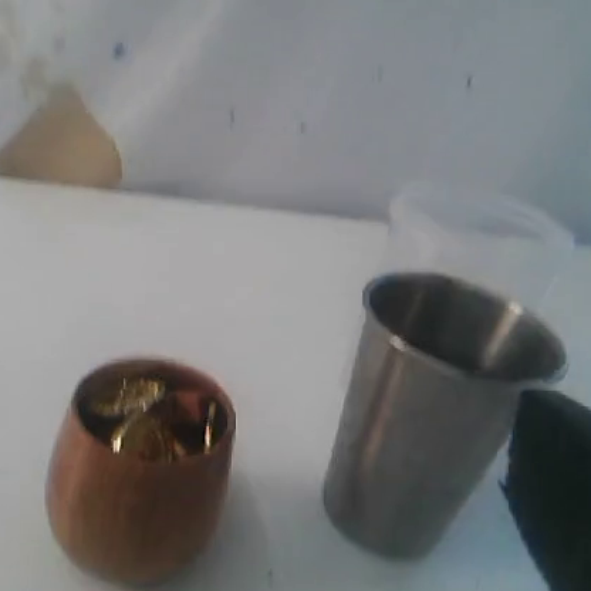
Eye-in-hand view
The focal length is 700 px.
Tell me the width of the brown wooden cup in the real world. (Unit: mm) Digits only.
Answer: 70
